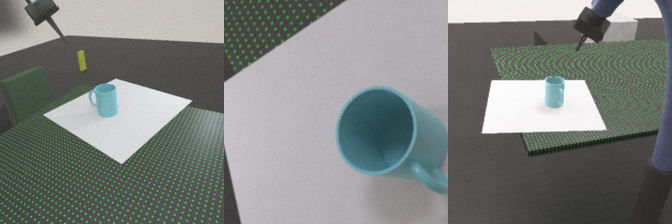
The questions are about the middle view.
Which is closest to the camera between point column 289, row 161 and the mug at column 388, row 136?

The mug at column 388, row 136.

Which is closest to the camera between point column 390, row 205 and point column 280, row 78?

Point column 390, row 205.

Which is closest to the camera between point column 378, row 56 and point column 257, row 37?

Point column 378, row 56.

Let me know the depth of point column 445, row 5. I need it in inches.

Around 17.5 inches.

